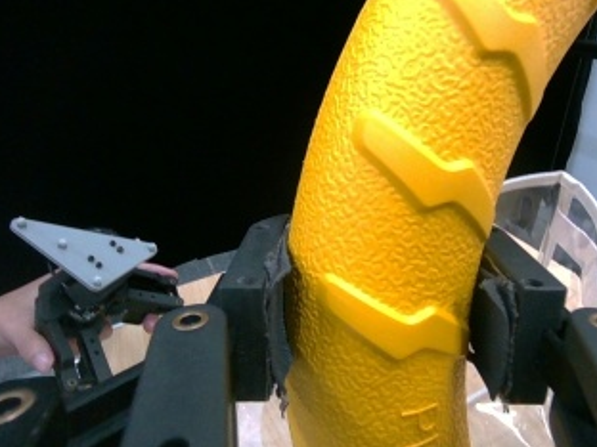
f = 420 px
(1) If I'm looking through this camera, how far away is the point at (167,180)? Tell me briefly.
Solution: 1.155 m, roughly.
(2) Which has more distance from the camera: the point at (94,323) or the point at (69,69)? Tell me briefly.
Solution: The point at (69,69), I'd say.
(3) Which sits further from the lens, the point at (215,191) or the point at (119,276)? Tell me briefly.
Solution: The point at (215,191), I'd say.
